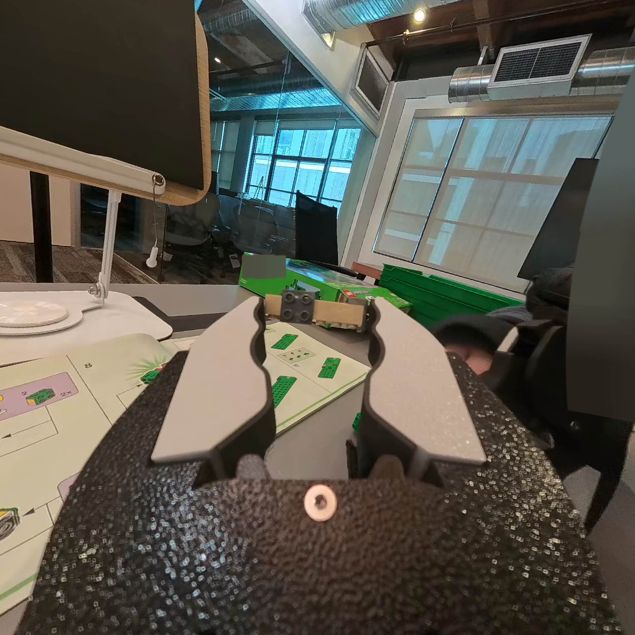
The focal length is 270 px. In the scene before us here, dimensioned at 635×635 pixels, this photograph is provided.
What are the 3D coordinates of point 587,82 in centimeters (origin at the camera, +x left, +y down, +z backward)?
(-246.4, -214.4, -243.1)

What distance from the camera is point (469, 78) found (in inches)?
113.76

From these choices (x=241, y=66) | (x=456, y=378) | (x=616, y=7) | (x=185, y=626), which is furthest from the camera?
(x=241, y=66)

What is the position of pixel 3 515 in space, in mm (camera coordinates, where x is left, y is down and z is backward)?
(145, 92, -123)

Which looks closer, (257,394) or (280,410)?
(257,394)

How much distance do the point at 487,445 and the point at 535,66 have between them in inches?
156.85

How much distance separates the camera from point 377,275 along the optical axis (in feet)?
2.951

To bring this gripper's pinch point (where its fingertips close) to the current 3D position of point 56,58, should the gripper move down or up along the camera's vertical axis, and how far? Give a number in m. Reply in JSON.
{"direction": "up", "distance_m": 0.205}

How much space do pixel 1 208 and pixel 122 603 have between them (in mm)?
3906

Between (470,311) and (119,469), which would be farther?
(470,311)

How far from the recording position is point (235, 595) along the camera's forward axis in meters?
0.040

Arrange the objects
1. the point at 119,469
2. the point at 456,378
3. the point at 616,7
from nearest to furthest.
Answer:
1. the point at 119,469
2. the point at 456,378
3. the point at 616,7

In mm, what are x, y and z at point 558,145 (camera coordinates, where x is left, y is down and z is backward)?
(-2865, -2048, -3164)

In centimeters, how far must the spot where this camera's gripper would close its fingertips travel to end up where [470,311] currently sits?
47.6

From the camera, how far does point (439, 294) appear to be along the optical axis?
1.834 feet

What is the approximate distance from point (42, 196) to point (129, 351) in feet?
4.174

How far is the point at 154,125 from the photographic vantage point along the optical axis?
283mm

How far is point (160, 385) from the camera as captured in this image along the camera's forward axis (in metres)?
0.078

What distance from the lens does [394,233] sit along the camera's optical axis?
4392 millimetres

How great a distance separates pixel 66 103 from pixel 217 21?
14.482ft

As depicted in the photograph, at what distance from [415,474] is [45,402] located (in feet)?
0.791

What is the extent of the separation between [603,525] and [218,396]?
0.326 metres

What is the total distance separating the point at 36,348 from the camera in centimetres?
23.2

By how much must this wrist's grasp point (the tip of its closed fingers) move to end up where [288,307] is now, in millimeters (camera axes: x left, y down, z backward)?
(14, 4, 14)

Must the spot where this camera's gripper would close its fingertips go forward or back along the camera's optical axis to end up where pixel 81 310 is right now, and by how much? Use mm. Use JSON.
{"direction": "forward", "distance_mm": 161}

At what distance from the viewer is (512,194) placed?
3460 millimetres

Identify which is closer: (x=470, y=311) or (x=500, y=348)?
(x=500, y=348)
